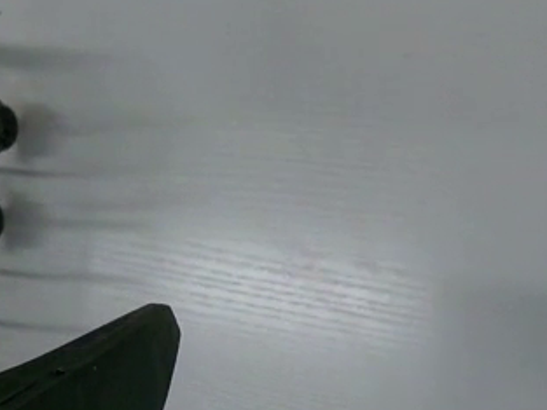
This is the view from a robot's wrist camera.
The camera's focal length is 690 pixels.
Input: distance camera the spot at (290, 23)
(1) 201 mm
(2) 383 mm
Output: (2) 383 mm
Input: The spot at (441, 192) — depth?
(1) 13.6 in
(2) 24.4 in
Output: (1) 13.6 in
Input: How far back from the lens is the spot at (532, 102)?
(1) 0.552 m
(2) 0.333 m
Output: (2) 0.333 m
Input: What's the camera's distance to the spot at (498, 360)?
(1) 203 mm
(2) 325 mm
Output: (2) 325 mm
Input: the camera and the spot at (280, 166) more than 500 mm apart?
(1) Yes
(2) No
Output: (2) No
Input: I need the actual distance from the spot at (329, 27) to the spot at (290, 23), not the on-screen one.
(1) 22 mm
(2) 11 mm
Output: (1) 22 mm
